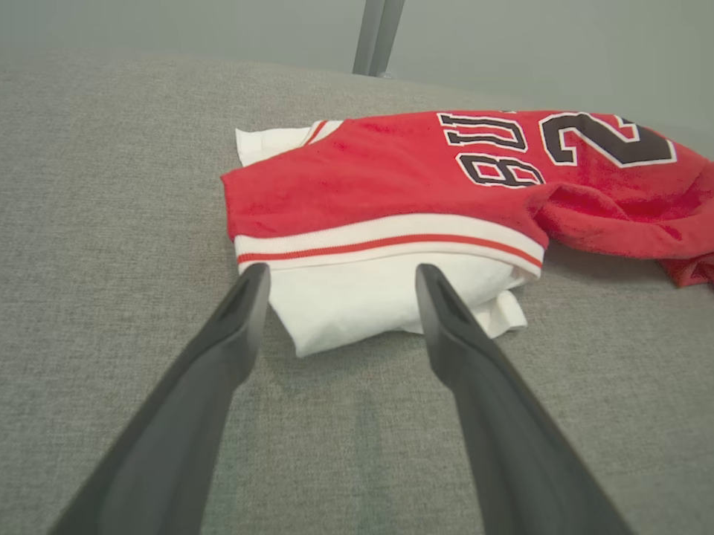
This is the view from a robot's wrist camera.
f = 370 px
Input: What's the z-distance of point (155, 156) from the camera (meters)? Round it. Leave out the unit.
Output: 0.21
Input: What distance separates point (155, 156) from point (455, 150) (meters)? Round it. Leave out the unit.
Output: 0.19
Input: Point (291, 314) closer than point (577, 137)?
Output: yep
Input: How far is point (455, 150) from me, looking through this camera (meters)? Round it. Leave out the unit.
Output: 0.23
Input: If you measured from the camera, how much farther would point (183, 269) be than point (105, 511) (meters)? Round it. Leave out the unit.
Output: 0.12
